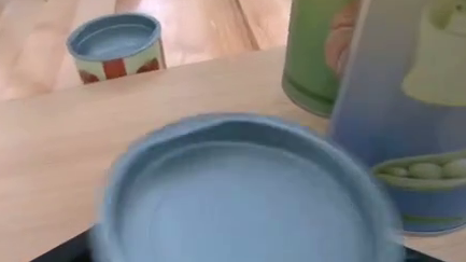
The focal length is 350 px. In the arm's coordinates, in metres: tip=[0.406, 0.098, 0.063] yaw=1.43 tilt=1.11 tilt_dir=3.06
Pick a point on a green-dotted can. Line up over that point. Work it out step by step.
Green-dotted can: at (324, 12)
Going straight down, the gripper lands at: (228, 234)
Offset right in the picture: about 0.047 m
Offset up in the picture: about 0.089 m
Picture right, in the arm's axes = (cos(yaw), sin(yaw)) = (cos(1.43), sin(1.43)) = (0.140, 0.990)
Picture up, in the arm's axes = (-sin(yaw), cos(yaw)) = (-0.990, 0.140)
Move = offset right * picture right + offset up * picture up = 0.047 * (0.140, 0.990) + 0.089 * (-0.990, 0.140) = (-0.082, 0.059) m
New position = tip + move = (0.406, 0.098) + (-0.082, 0.059) = (0.324, 0.157) m
Length of the move = sqrt((-0.082)^2 + 0.059^2) = 0.101 m
Lined up before the move (within 0.02 m)? 0.101 >= 0.02, so no
